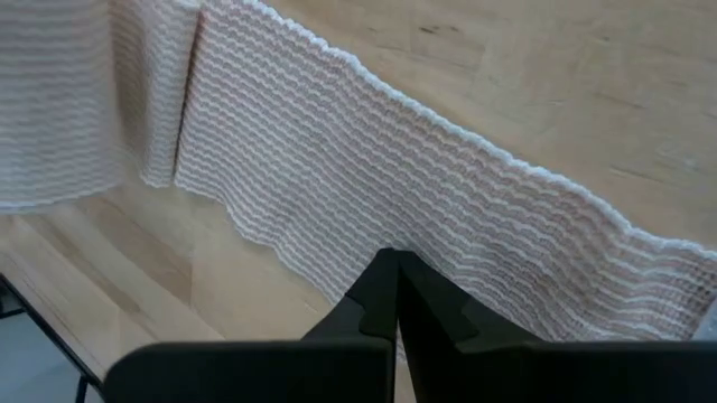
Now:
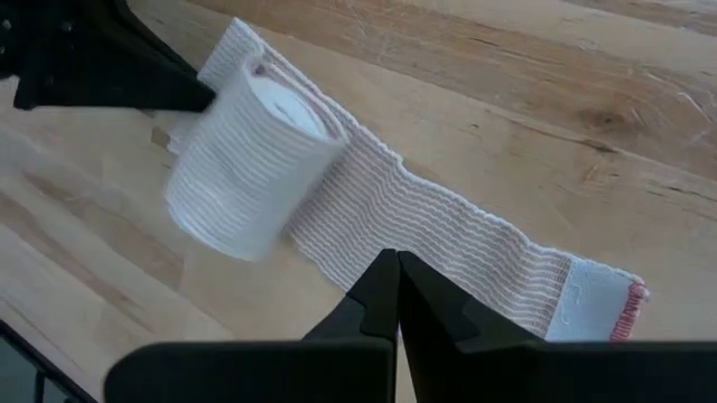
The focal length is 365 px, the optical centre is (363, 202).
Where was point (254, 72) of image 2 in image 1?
out of view
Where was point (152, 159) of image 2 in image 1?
hidden
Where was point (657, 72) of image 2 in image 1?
out of view
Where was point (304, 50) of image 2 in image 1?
out of view
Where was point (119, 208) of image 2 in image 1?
[51, 216]
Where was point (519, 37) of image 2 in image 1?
out of view
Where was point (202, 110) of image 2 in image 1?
moved
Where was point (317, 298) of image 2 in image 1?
hidden
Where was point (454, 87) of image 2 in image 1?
out of view
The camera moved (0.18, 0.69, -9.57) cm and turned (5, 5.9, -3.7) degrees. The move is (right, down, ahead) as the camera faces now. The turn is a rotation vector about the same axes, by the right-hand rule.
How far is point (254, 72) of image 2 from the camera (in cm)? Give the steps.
Same point in image 1: out of view, so can't triangulate
Depth: about 18.3 cm
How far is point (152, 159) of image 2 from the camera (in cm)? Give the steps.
Same point in image 1: hidden, so can't triangulate
Depth: about 23.5 cm
